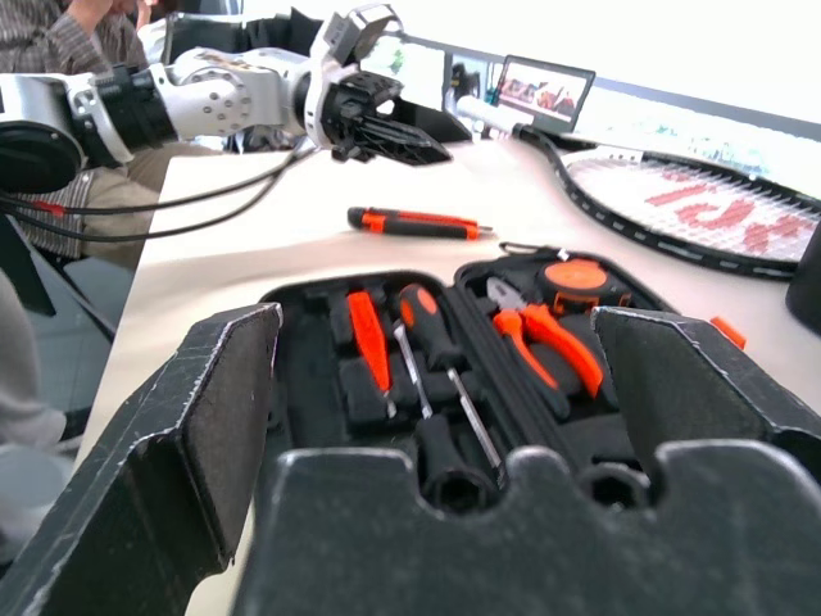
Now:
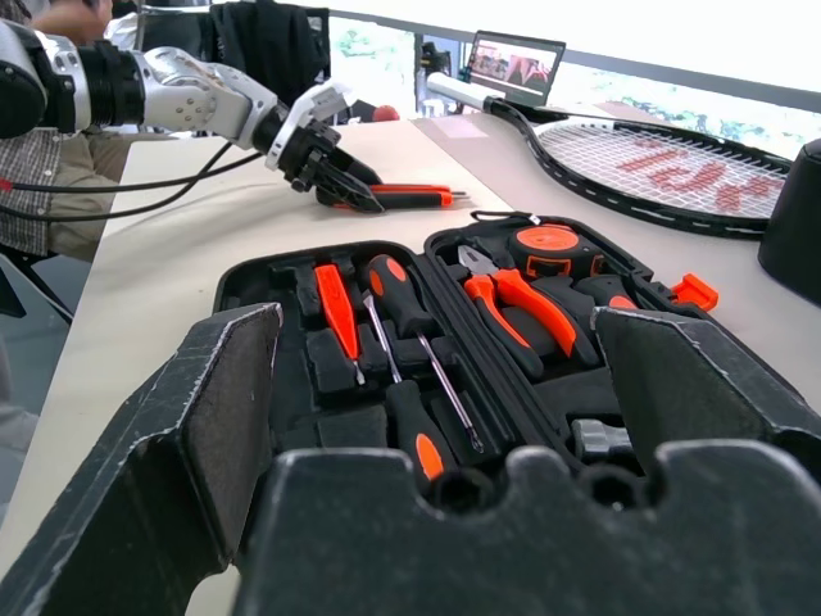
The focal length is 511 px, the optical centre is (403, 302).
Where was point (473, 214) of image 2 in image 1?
[502, 246]
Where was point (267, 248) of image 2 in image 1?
[300, 271]
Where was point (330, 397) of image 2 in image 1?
[361, 427]
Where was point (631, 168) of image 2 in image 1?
[659, 203]
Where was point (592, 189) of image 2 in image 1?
[619, 223]
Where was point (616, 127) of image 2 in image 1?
[644, 159]
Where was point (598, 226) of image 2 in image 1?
[626, 263]
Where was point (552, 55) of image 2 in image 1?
[582, 82]
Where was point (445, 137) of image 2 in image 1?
[474, 165]
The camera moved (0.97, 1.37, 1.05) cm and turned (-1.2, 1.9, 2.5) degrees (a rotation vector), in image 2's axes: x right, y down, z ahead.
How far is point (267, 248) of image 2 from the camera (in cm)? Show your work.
Match in image 1: (300, 271)
Lens distortion: small
Without the rotation = (300, 271) rotated by (1.2, -1.9, -2.5) degrees = (281, 265)
Parallax in y = 265 - 248 = 17 px
Pixels from centre = 265 - 302 = -37 px
Depth = (focal length * move down - pixels from centre * move ahead) / parallax = (511 * 1.37 - (-37) * 1.05) / 17 = (700.07 - (-38.85)) / 17 = 738.92 / 17 = 43.5 cm
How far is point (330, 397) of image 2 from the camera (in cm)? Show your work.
Match in image 1: (361, 427)
Lens distortion: small
Without the rotation = (361, 427) rotated by (1.2, -1.9, -2.5) degrees = (349, 418)
Parallax in y = 418 - 397 = 21 px
Pixels from centre = 418 - 302 = 116 px
Depth = (focal length * move down - pixels from centre * move ahead) / parallax = (511 * 1.37 - 116 * 1.05) / 21 = (700.07 - 121.8) / 21 = 578.27 / 21 = 27.5 cm
